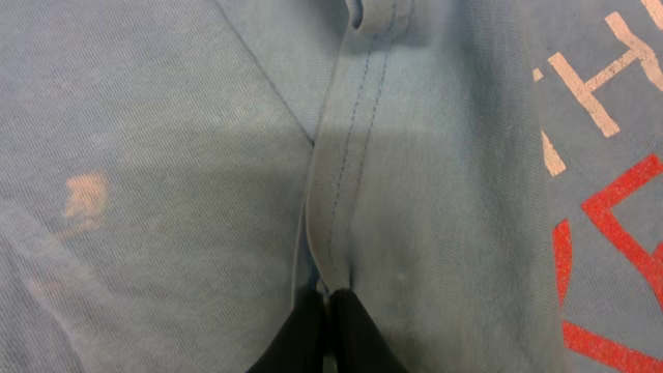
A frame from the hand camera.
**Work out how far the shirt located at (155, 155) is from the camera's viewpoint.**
Roughly 4.1 inches from the viewpoint.

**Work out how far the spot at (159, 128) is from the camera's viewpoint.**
Roughly 4.2 inches from the viewpoint.

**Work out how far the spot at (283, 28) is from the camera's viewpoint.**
Roughly 4.3 inches from the viewpoint.

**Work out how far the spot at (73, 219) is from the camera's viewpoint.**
Roughly 4.0 inches from the viewpoint.

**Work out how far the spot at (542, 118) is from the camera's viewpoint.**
Roughly 4.3 inches from the viewpoint.

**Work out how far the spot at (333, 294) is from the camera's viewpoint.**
Roughly 3.8 inches from the viewpoint.

